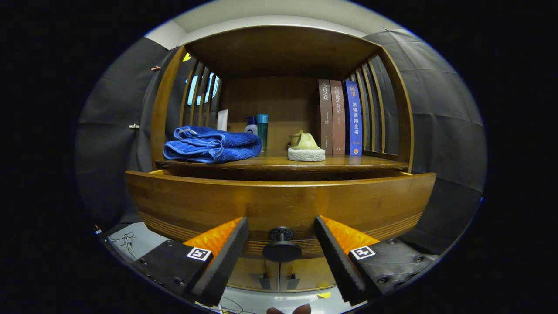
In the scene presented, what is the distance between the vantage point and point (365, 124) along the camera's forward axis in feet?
1.243

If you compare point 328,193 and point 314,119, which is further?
point 314,119

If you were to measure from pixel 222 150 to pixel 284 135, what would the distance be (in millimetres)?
367

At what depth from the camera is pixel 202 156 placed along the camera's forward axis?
0.217 m

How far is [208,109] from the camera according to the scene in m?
0.427

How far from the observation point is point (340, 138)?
1.273 feet

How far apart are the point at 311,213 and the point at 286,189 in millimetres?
41

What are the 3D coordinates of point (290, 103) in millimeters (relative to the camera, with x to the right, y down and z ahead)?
(32, -269, 521)

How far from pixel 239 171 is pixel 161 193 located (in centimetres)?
12.9

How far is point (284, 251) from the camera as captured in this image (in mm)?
105

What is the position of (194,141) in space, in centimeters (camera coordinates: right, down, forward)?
(-17.0, -4.6, 23.5)

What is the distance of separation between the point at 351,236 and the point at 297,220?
64mm

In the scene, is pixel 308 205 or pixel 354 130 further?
pixel 354 130

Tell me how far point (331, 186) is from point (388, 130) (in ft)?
2.956

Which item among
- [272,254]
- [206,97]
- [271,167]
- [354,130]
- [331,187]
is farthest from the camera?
[206,97]

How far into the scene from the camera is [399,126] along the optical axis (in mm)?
228

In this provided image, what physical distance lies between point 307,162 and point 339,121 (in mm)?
223

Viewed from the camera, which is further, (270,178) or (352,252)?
(270,178)

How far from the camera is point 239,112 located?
528mm

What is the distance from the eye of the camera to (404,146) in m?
0.221

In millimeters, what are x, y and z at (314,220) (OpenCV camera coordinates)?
(36, 73, 143)

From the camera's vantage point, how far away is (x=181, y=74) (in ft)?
2.319

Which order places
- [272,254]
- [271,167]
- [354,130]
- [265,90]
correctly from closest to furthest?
[272,254] → [271,167] → [354,130] → [265,90]
